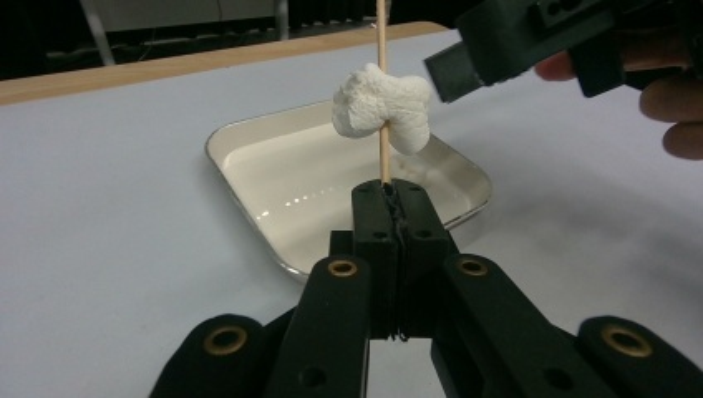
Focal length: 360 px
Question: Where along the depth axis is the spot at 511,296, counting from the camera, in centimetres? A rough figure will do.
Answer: ~6 cm

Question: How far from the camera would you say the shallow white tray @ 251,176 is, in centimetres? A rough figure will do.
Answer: ~24 cm

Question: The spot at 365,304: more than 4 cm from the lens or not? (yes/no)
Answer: Yes

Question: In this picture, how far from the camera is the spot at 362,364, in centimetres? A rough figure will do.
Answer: ~5 cm

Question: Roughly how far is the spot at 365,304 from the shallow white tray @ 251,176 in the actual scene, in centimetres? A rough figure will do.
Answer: ~19 cm

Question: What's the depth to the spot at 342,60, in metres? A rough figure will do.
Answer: ~0.40 m

